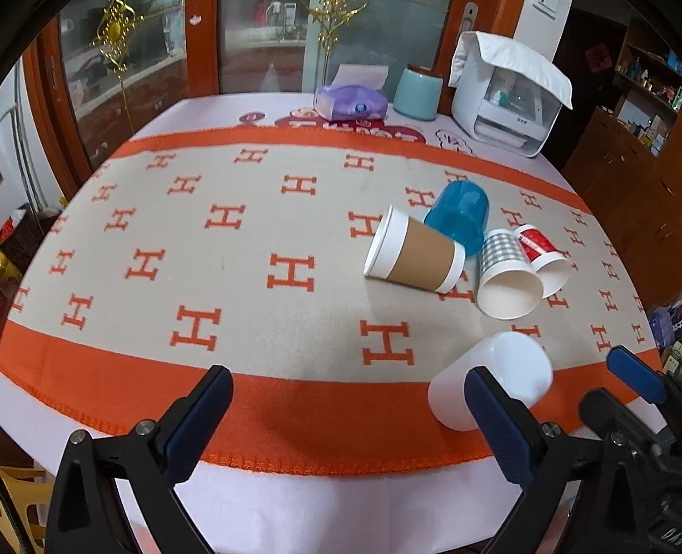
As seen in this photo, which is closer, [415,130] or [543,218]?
[543,218]

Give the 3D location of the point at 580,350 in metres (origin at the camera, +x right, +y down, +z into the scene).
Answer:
(0.310, 0.090, 0.252)

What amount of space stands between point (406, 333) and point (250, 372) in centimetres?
14.1

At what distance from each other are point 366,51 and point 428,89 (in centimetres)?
21.9

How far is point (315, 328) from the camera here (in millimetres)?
238

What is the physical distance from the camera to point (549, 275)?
28.2 cm

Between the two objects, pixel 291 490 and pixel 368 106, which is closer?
pixel 291 490

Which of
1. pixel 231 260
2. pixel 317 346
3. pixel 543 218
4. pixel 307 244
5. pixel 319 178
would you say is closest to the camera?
pixel 317 346

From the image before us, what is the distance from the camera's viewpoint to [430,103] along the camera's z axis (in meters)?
0.552

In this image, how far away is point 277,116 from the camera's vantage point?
1.670ft

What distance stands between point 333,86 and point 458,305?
0.475 meters

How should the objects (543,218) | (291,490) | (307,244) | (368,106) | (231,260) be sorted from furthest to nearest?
(368,106) → (543,218) → (307,244) → (231,260) → (291,490)

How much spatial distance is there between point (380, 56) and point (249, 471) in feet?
2.836

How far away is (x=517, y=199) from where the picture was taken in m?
0.429

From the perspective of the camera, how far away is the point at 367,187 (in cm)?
37.1

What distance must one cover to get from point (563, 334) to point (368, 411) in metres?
0.267

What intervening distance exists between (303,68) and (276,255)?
0.637 meters

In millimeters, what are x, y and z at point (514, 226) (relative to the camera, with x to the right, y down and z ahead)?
(271, -83, 374)

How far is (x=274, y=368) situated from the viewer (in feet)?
0.697

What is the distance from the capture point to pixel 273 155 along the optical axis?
0.401 meters

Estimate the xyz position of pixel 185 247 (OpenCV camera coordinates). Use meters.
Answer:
(-0.173, -0.034, 0.275)

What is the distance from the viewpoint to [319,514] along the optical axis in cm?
14.7

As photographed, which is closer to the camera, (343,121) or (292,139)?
(292,139)
